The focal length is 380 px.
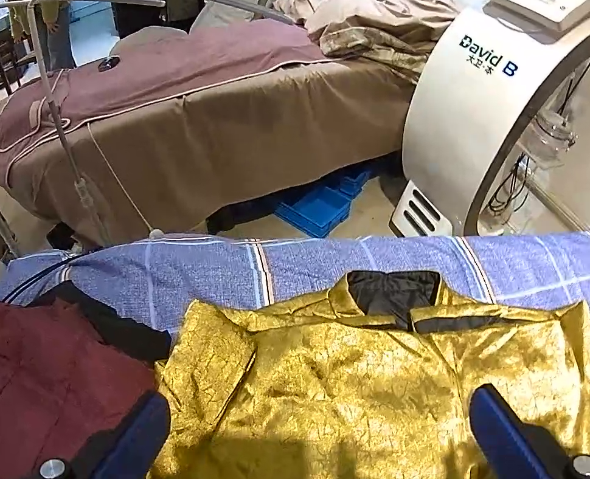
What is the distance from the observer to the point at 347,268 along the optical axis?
520 millimetres

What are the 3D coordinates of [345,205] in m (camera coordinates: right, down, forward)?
(0.195, -0.136, 1.458)

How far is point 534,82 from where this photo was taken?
0.736 meters

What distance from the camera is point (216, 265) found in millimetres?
527

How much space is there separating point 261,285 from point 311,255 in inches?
3.41

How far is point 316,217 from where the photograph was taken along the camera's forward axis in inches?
57.42

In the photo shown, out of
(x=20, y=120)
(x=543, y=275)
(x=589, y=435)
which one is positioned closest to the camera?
(x=589, y=435)

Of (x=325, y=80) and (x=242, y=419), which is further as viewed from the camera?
(x=325, y=80)

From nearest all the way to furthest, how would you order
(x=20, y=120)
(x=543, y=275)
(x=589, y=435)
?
1. (x=589, y=435)
2. (x=543, y=275)
3. (x=20, y=120)

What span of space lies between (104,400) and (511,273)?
0.563 metres

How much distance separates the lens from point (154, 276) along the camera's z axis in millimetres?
511

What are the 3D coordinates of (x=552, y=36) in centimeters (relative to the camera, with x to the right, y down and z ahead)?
(64.3, -55.3, 69.3)

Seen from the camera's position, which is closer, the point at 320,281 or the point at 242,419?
the point at 242,419

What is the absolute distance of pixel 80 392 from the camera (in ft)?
1.058

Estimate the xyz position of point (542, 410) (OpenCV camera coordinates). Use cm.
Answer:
(27.2, 18.3, 31.3)

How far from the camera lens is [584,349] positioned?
1.121 ft

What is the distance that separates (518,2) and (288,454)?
110.3cm

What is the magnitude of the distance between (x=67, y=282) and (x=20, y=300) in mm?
90

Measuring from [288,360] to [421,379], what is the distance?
13.6 centimetres

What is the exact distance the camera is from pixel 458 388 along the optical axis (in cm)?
33.5

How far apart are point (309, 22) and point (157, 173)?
0.786 meters

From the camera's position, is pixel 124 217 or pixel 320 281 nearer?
pixel 320 281

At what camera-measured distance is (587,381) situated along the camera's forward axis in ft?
1.061
